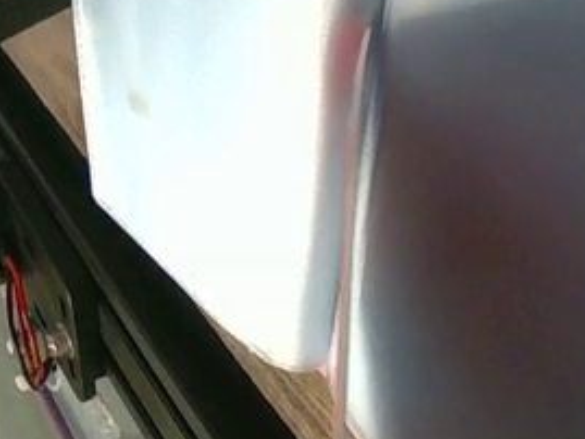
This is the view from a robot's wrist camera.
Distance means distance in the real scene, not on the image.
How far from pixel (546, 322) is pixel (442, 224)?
17 millimetres
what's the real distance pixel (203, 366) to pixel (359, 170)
156 millimetres
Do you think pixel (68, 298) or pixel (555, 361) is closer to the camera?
Pixel (555, 361)
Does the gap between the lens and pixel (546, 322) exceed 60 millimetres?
Yes
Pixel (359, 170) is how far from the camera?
109 millimetres
